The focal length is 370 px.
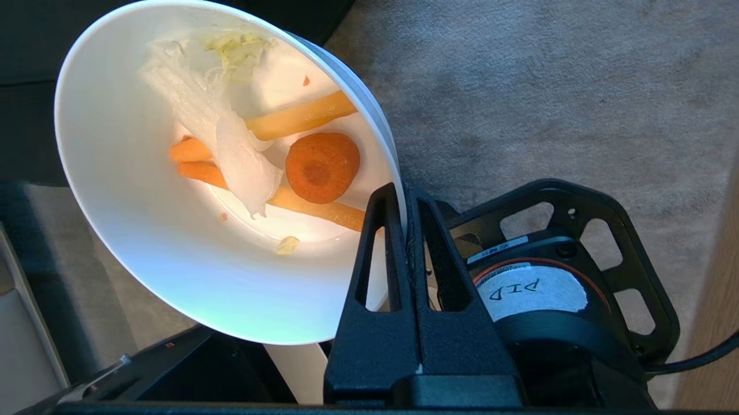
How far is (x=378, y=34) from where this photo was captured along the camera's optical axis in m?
0.687

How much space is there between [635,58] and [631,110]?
0.284 feet

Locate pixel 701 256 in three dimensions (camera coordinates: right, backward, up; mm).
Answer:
(660, -732, -91)

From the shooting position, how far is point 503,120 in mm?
706

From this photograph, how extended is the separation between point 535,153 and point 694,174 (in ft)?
0.924

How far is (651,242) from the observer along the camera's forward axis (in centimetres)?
73.8

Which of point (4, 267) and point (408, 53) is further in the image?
point (4, 267)

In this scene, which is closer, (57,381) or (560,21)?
(560,21)

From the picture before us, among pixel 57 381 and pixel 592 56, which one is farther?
pixel 57 381

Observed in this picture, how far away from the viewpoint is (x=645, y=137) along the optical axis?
661mm

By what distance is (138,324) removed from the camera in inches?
45.76

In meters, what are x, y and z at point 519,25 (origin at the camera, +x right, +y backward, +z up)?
(0.254, -0.630, 0.319)

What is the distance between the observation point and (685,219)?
0.710 meters

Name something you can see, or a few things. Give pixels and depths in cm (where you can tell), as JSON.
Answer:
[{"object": "carpet", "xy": [548, 86], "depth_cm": 65.9}, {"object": "dish", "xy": [174, 230]}]

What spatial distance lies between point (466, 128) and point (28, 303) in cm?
123.5

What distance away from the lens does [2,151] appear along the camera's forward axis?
419mm

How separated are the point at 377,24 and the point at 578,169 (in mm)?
473

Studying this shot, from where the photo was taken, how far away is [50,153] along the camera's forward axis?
0.406m
